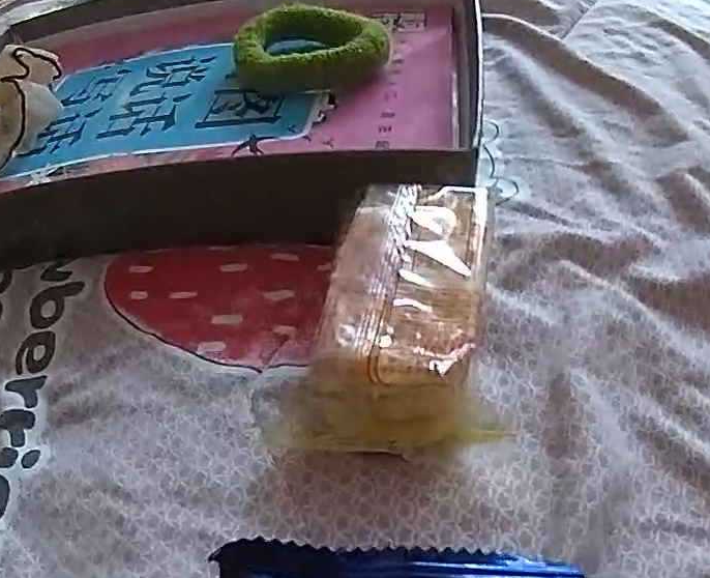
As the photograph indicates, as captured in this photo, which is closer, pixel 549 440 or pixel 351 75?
pixel 549 440

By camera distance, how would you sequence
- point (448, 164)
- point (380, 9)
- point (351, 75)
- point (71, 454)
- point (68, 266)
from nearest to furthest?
1. point (71, 454)
2. point (448, 164)
3. point (68, 266)
4. point (351, 75)
5. point (380, 9)

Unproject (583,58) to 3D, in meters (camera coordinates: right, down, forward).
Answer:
(0.112, -0.128, 0.304)

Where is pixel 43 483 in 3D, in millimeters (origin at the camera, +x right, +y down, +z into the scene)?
(-86, 47, 153)

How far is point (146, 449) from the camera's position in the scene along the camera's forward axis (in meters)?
0.16

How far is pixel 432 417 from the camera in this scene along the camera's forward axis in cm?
14.0

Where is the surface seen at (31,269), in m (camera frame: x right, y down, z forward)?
(-0.127, -0.016, 0.232)

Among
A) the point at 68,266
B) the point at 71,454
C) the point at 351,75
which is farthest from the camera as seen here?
the point at 351,75

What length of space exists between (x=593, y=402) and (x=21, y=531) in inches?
6.01

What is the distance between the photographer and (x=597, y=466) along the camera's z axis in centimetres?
13.9

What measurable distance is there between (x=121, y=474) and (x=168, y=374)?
36mm

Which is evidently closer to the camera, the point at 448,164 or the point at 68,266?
the point at 448,164

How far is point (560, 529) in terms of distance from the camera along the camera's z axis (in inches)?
5.00

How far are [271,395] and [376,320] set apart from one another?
38mm

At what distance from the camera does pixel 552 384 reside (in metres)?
0.16

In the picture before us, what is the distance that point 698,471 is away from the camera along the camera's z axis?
13.6 cm

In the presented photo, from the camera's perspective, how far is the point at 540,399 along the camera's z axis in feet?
0.51

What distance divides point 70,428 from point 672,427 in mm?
166

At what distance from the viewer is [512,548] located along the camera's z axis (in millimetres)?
124

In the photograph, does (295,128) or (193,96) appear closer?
(295,128)

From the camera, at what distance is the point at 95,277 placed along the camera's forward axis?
21.9 cm

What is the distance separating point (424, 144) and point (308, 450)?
0.14m

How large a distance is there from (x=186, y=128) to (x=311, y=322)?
0.14 meters
